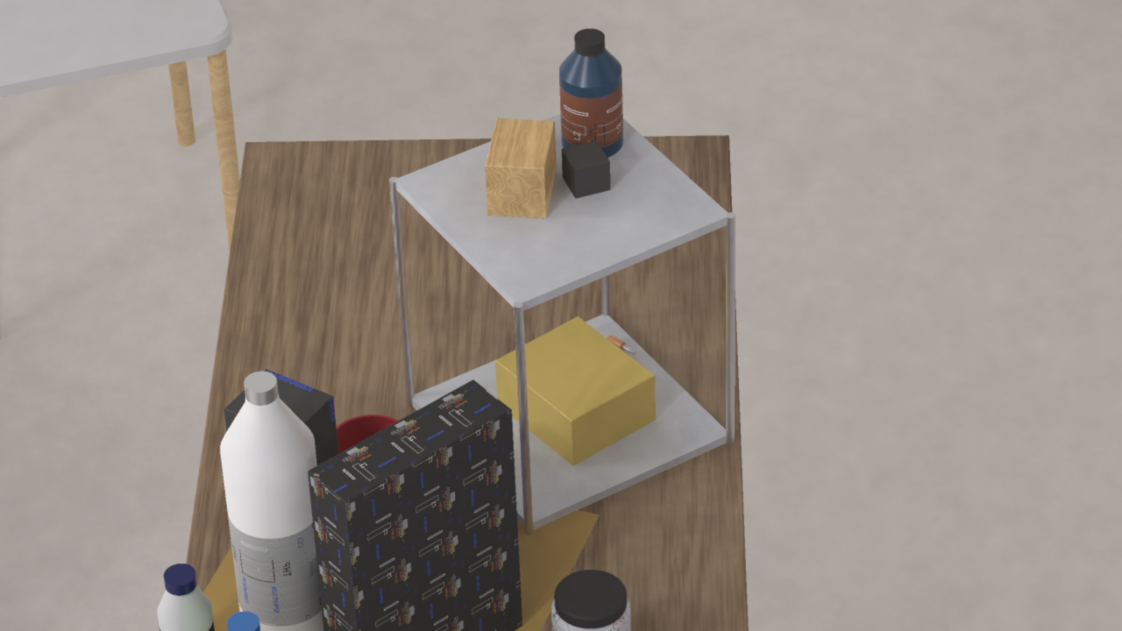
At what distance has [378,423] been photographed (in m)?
3.487

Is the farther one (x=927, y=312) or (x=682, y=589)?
(x=927, y=312)

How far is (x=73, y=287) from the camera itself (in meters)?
5.186

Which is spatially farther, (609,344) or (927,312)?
(927,312)

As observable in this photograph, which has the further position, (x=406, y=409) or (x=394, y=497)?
(x=406, y=409)

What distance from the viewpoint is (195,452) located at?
489.1cm

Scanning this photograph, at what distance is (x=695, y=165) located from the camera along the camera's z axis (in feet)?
12.883

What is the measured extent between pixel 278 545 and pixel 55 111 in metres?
2.407

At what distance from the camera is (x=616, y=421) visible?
3533 mm

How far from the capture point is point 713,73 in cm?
556.1

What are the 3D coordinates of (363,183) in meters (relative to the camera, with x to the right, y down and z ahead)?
(-0.224, -0.149, 3.918)

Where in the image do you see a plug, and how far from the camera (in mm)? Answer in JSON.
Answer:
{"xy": [621, 343], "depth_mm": 3658}

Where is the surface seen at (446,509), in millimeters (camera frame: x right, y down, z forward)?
(-105, 179, 3195)

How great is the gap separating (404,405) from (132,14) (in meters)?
1.473

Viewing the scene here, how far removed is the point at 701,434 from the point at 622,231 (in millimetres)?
296

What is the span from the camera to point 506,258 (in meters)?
3.332

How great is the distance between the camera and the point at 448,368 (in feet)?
12.025

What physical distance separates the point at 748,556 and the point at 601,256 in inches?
56.43
